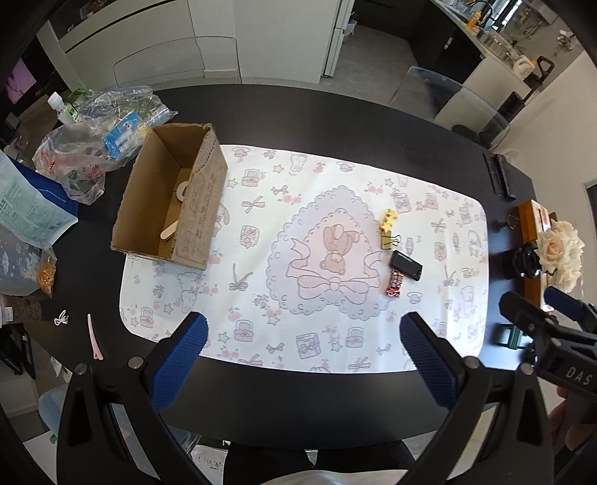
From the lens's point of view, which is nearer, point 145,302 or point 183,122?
point 145,302

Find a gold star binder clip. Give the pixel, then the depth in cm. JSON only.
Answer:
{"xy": [388, 230], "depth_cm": 39.9}

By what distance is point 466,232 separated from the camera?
0.435 m

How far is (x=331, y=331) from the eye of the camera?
36.6 cm

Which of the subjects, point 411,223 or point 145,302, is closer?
point 145,302

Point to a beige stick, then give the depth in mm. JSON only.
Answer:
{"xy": [170, 228], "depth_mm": 355}

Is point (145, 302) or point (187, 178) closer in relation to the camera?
point (145, 302)

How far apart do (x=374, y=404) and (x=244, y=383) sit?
0.244 metres

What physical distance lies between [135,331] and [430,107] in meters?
2.269

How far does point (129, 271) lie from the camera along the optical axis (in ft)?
1.136

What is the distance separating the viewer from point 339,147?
43.8cm

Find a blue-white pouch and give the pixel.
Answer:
(26, 209)

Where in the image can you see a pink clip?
(93,342)

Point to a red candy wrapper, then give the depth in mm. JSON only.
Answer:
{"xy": [394, 282], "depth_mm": 382}

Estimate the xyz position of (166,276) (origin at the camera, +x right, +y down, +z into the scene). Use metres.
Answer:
(-0.245, 0.053, 0.354)

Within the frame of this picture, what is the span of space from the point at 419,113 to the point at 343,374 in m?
1.906

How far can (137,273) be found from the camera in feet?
1.140

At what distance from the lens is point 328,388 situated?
0.345 meters

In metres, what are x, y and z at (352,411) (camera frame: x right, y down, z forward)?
(0.091, 0.307, 0.339)

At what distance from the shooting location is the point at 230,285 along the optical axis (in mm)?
364

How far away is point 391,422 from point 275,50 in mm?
1874

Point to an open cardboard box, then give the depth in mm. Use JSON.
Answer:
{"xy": [170, 203], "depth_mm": 375}

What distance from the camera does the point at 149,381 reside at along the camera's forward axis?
0.188 ft
